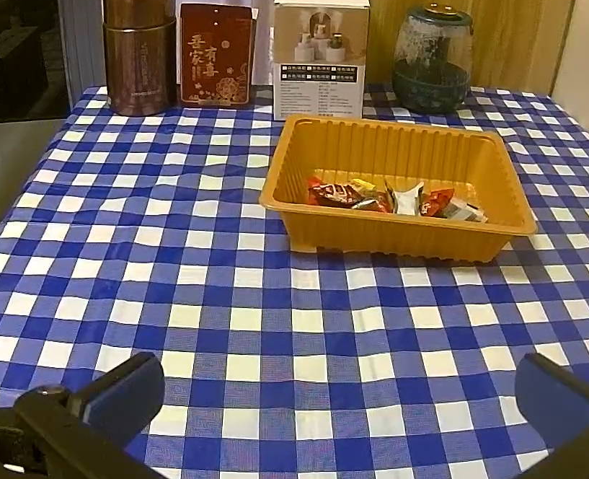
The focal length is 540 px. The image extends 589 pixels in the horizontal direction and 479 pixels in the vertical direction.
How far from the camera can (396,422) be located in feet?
1.28

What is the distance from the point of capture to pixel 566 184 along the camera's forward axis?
2.229 feet

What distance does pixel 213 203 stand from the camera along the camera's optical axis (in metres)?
0.61

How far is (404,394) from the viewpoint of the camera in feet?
1.35

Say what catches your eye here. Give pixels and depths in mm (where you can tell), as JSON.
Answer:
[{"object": "glass jar", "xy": [432, 58]}, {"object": "orange plastic tray", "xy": [308, 151], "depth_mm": 676}, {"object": "red box", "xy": [218, 55], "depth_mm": 759}, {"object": "brown canister", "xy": [138, 47], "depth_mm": 724}, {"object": "black appliance", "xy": [9, 22], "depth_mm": 851}, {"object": "white carton", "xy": [319, 52], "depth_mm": 728}]

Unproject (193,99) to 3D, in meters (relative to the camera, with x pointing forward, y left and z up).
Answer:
(0.801, 0.158, 0.215)

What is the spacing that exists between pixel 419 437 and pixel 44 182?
527 millimetres

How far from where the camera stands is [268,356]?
440 millimetres

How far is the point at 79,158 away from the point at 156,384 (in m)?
0.62

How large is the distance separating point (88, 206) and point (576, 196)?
62.3 centimetres

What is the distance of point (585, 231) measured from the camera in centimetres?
59.3

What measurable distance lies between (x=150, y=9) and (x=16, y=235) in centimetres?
37.7

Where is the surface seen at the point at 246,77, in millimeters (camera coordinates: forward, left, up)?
(783, 74, 242)

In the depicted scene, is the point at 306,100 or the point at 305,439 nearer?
the point at 305,439

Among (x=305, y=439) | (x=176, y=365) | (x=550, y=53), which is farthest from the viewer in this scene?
(x=550, y=53)

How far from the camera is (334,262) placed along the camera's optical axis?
544 millimetres

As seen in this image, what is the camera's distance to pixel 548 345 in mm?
450

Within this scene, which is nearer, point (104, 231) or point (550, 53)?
point (104, 231)
